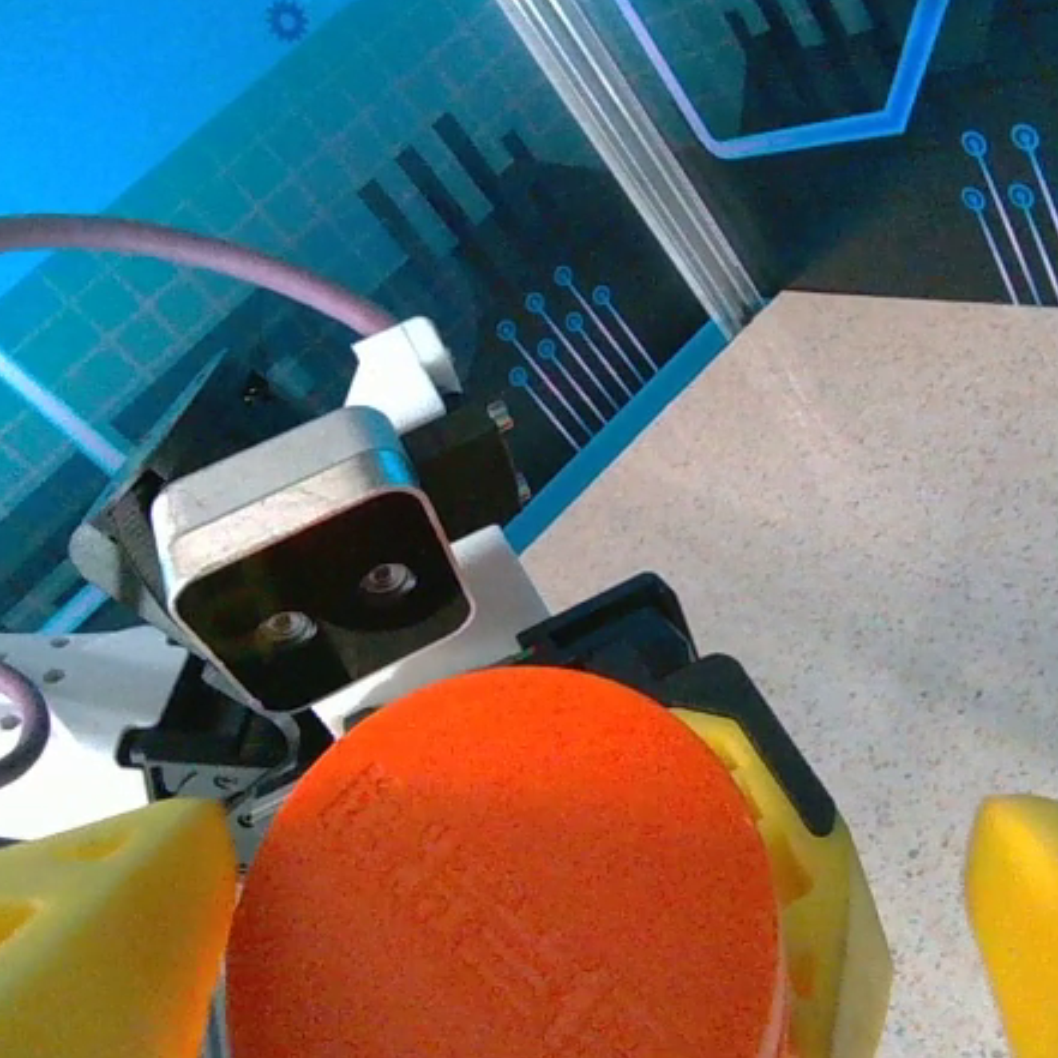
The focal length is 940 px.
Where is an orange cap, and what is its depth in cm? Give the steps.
Position in the image: (519, 872)
Opposite edges: (255, 864), (766, 864)
Apparent size = 766 − 255 = 511 px
Actual size ≈ 4.7 cm
Depth = focal length × actual size ÷ apparent size = 940 × 4.7 ÷ 511 = 8.6 cm
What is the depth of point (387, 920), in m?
0.08
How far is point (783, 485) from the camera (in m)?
0.66
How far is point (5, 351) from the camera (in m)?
0.67
